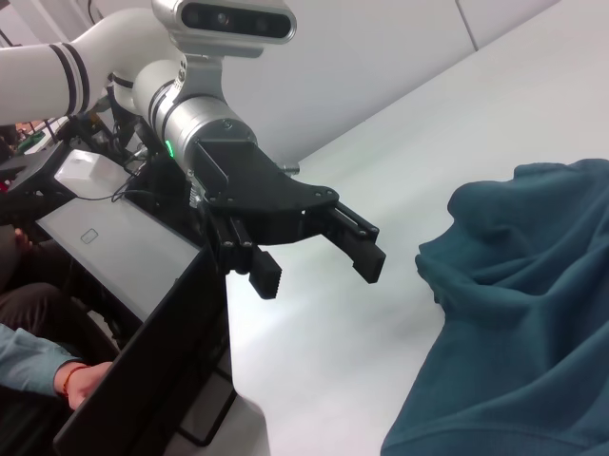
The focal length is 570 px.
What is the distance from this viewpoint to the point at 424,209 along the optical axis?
524 mm

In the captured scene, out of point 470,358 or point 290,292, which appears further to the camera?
point 290,292

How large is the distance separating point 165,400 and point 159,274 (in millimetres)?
1146

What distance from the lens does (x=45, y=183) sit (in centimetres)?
173.6

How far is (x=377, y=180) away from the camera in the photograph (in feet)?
2.058

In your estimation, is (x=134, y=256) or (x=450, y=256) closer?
(x=450, y=256)

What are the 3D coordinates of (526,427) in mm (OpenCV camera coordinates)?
(109, 99, 294)

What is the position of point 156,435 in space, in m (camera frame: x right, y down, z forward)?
(-0.185, 0.248, 0.702)

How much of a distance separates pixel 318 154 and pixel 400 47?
0.585ft

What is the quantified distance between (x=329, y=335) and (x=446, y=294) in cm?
10.1

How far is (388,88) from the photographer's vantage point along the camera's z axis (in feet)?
2.614

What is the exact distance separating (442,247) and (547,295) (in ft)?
0.325

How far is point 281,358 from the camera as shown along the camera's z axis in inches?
18.00

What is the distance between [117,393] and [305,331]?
28.5 cm

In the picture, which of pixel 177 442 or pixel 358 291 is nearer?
pixel 358 291

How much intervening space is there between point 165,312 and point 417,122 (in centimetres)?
37.9

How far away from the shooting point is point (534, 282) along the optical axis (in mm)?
372

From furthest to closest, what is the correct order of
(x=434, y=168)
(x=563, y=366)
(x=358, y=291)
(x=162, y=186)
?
(x=162, y=186)
(x=434, y=168)
(x=358, y=291)
(x=563, y=366)

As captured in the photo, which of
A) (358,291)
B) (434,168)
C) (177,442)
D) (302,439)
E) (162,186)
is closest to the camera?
(302,439)

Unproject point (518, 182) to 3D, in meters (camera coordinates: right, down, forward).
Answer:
(0.157, -0.036, 0.439)

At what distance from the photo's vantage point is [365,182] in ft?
2.090

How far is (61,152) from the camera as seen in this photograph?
5.933 ft

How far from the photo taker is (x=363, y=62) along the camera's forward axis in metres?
0.778
